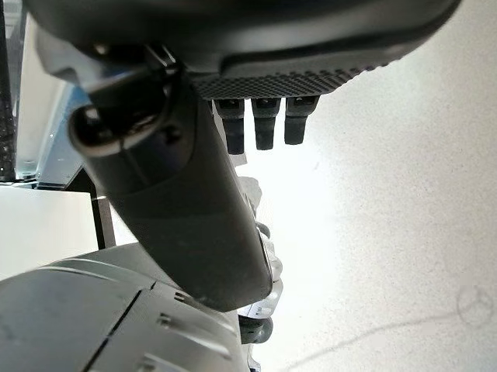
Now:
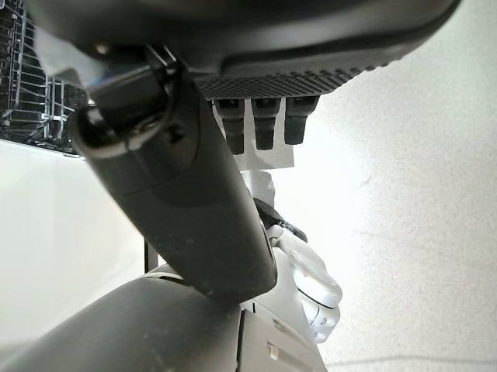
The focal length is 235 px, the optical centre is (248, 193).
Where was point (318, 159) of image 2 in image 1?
[267, 152]
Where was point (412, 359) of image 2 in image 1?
[382, 327]
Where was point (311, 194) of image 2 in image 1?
[267, 187]
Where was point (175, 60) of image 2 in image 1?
on the gripper
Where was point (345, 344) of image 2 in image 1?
[319, 325]
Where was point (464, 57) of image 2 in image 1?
hidden
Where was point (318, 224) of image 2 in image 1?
[277, 214]
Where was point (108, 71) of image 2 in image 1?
on the gripper
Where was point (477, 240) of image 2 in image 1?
[419, 205]
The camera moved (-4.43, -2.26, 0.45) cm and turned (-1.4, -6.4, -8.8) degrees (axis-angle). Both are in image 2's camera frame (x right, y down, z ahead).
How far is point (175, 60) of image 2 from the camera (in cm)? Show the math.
In image 1: it moves with the camera, so can't triangulate
Estimated depth ≈ 4.9 cm
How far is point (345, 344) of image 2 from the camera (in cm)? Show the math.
In image 1: (319, 325)
Lens distortion: small
Corrected for the turn = (319, 325) rotated by (1.4, 6.4, 8.8) degrees = (326, 334)
Shift in x = 326 - 345 = -19 px
Pixels from centre = 326 - 248 = 78 px
Depth = (focal length * move right - pixels from centre * move ahead) / shift = (235 * (-4.43) - 78 * 0.45) / (-19) = (-1041.05 - 35.1) / (-19) = -1076.15 / (-19) = 56.6 cm
